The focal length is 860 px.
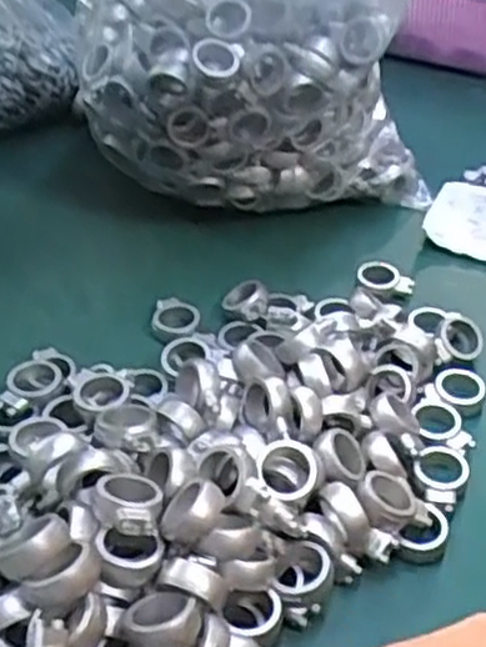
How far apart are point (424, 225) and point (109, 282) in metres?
0.204

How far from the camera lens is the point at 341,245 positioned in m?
0.553

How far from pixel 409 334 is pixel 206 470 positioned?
0.140 m

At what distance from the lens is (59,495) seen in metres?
0.342

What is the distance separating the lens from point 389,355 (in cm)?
44.6

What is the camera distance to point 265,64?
47.6cm

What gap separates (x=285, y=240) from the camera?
554mm

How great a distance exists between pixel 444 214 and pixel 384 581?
0.916 feet

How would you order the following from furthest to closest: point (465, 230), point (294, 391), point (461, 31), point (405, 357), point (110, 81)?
point (461, 31) → point (465, 230) → point (110, 81) → point (405, 357) → point (294, 391)

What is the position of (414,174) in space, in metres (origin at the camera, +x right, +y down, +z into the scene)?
(0.120, -0.105, 0.595)

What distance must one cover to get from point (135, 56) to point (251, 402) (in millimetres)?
212

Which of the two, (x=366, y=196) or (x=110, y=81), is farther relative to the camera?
(x=366, y=196)

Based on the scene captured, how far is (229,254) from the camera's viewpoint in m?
0.544

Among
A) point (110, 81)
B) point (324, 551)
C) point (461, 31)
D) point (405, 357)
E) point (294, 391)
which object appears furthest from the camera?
point (461, 31)

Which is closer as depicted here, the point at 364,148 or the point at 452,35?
the point at 364,148

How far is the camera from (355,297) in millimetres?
477

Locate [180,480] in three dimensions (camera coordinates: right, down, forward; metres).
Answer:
(-0.025, 0.064, 0.352)

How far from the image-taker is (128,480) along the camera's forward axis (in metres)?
0.345

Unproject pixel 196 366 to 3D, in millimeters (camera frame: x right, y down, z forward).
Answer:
(-21, 19, 388)

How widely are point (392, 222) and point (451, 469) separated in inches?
8.37

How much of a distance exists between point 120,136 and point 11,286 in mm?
112

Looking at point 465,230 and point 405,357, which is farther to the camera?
point 465,230

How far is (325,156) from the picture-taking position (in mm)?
544
